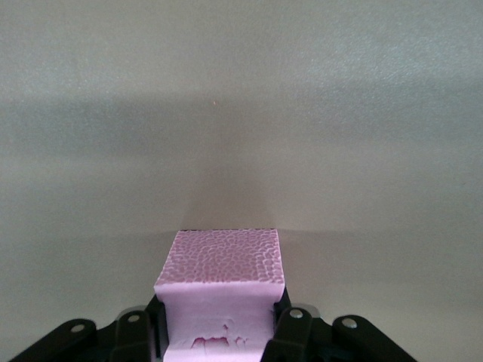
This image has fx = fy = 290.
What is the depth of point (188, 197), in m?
0.174
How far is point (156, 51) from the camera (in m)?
0.152
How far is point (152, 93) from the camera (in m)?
0.158
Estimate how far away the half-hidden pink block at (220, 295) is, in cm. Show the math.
True size ≈ 5.3 cm
Edge pixels: (157, 295), (281, 295)
Size in pixels = 281 − 157 = 124 px
Distance from the camera = focal length × true size ÷ size in pixels = 290 × 5.3 ÷ 124 = 12.4 cm
